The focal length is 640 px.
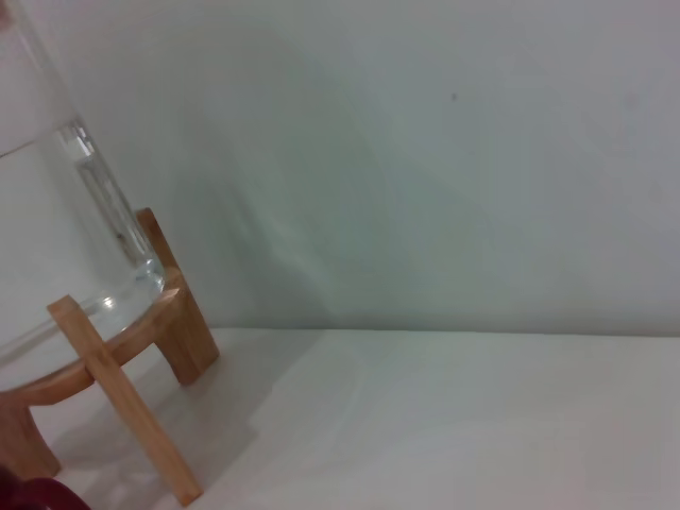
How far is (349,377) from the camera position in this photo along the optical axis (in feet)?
1.517

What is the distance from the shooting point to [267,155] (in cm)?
47.7

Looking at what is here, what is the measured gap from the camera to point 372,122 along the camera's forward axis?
1.368 ft

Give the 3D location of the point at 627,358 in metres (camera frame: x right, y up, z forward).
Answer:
(0.163, -0.058, 0.377)

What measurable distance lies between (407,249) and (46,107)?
245 millimetres

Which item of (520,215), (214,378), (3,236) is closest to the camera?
(3,236)

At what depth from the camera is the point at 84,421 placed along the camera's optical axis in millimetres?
552

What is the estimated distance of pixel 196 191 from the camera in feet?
1.760

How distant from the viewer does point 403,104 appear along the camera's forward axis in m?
0.400

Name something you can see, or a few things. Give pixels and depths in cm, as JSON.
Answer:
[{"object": "stand", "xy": [128, 393], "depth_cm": 36.8}]

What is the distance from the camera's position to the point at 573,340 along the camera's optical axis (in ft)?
1.345

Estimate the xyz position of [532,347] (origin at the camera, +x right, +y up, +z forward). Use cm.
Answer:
(12.0, -5.8, 41.7)

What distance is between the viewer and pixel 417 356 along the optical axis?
45.5 centimetres

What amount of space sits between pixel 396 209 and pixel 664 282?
0.171 meters

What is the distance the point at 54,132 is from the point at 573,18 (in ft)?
0.954

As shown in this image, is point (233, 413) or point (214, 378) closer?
point (233, 413)

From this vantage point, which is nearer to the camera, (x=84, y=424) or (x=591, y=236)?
(x=591, y=236)

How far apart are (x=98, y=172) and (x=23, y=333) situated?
0.347ft
